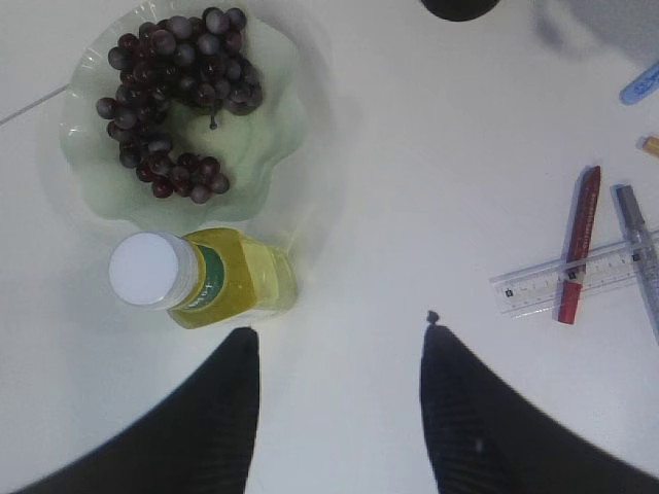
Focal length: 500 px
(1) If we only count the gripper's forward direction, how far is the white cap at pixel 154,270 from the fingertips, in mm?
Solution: Looks like 131 millimetres.
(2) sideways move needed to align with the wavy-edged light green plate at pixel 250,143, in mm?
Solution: Something like 80 millimetres left.
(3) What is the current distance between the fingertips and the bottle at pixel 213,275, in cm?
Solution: Around 18.9 centimetres to the bottle at pixel 213,275.
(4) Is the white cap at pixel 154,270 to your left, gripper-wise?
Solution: yes
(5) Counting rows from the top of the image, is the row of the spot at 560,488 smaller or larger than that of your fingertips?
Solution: The row number is larger for the spot at 560,488.
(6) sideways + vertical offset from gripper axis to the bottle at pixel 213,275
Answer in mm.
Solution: Shift 72 millimetres left and 58 millimetres down.
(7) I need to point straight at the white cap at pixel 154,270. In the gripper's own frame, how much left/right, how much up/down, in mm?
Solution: You'd move 92 millimetres left and 38 millimetres down.
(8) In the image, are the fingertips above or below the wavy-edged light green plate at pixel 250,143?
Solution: The fingertips appear below the wavy-edged light green plate at pixel 250,143 in the image.
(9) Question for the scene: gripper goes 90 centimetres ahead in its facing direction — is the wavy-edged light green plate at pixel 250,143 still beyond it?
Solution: no
